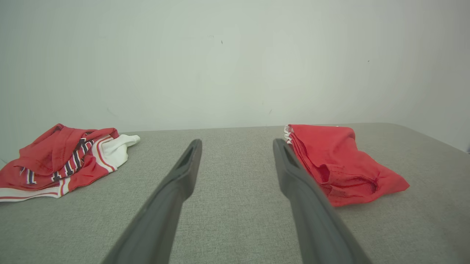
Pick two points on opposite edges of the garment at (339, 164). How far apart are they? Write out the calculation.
Real size ≈ 17.0 cm
Opposite edges: (297, 124), (375, 199)
Apparent size = sqrt((375 - 297)^2 + (199 - 124)^2) = 108 px
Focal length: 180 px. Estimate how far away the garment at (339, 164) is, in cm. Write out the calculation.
Depth = focal length * real size / apparent size = 180 * 17.0 / 108 = 28.3 cm
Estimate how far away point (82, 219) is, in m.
0.237
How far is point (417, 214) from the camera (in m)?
0.253
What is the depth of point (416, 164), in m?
0.358
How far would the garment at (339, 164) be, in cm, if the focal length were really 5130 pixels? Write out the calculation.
Depth = focal length * real size / apparent size = 5130 * 17.0 / 108 = 807.5 cm
